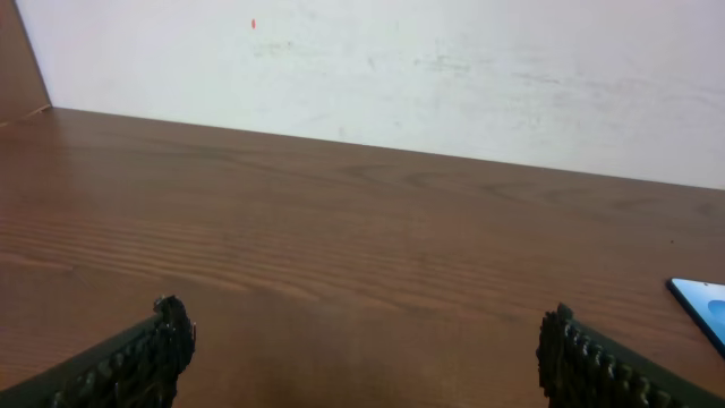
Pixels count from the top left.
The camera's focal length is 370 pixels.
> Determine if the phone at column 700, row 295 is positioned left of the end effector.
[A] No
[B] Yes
A
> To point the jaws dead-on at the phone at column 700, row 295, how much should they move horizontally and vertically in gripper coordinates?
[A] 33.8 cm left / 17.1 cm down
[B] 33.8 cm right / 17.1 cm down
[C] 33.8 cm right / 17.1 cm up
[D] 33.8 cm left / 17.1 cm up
B
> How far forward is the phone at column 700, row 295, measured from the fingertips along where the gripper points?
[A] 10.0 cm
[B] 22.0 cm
B
